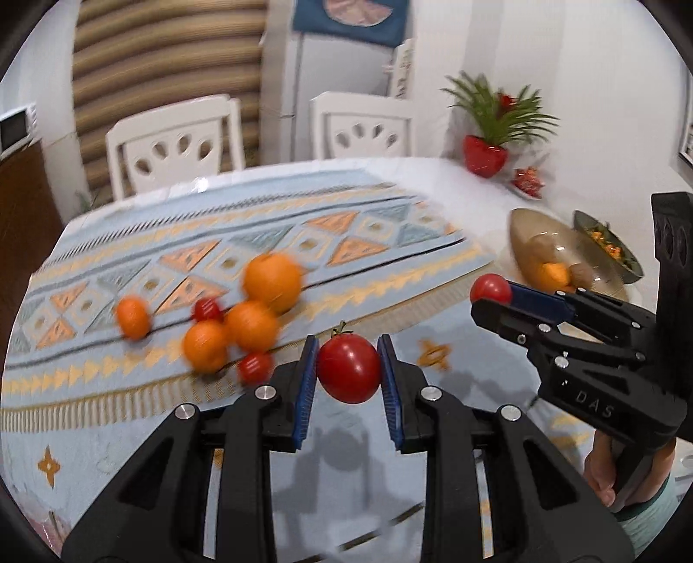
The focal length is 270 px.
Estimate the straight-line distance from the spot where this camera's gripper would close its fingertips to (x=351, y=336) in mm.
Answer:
21

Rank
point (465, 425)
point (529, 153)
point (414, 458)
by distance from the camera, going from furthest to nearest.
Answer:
point (529, 153)
point (414, 458)
point (465, 425)

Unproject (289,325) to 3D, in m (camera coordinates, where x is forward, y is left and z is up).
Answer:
(0.240, 0.052, -0.044)

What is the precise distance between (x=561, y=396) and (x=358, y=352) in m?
0.089

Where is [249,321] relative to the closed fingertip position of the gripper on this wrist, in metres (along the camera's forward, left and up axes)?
(0.063, 0.074, 0.001)

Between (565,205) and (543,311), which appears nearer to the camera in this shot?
(543,311)

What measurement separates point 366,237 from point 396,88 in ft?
2.689

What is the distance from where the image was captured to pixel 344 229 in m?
0.357

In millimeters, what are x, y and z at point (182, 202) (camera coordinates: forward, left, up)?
(392, 287, 131)

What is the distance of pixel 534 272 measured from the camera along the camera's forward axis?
287mm

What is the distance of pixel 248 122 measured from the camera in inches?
56.85

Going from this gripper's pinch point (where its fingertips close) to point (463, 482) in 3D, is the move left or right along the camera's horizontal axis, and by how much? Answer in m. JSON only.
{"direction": "right", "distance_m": 0.026}

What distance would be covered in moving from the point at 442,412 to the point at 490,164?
2.719 ft

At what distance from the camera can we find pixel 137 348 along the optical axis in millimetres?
189

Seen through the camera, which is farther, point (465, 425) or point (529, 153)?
point (529, 153)

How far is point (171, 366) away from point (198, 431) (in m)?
0.173

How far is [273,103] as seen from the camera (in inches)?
41.16

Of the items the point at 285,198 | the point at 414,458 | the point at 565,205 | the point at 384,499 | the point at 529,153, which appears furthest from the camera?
the point at 529,153

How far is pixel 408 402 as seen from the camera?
0.075 m

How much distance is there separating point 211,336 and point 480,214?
0.530m

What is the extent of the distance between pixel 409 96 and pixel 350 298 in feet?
2.980

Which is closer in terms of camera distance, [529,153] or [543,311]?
[543,311]

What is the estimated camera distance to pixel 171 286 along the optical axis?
24.9cm

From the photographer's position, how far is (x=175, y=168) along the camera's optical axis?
1.776 ft

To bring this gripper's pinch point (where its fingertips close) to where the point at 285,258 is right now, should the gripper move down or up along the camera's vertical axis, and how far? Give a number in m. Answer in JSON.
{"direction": "up", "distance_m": 0.052}

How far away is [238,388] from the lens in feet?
0.616

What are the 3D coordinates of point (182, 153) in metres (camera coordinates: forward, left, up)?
(0.540, 0.420, 0.320)
